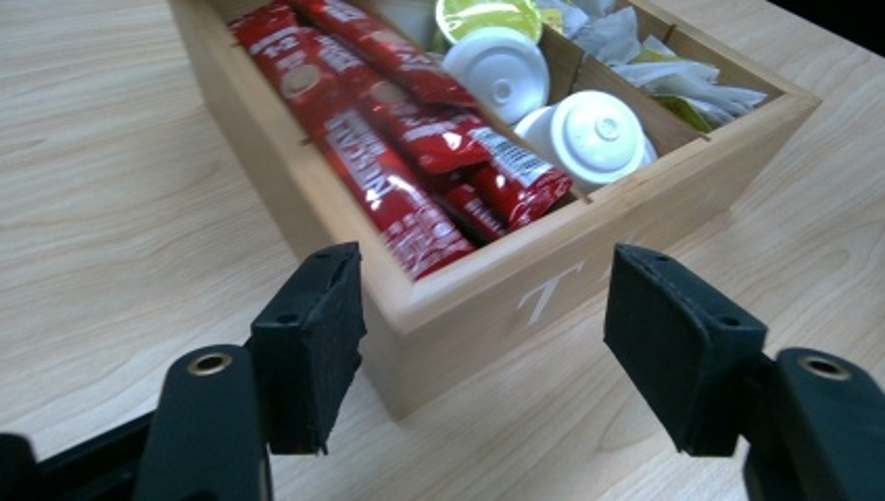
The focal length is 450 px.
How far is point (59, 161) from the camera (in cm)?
23.4
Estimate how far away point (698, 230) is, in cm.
25.4
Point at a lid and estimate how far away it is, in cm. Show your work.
Position in the image: (598, 136)
Endpoints: (578, 94), (616, 178)
Span in pixels = sqrt((616 - 578)^2 + (178 - 94)^2) = 92 px
True span ≈ 3.4 cm
Depth = focal length * true span / span in pixels = 450 * 3.4 / 92 = 16.6 cm
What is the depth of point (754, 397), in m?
0.067
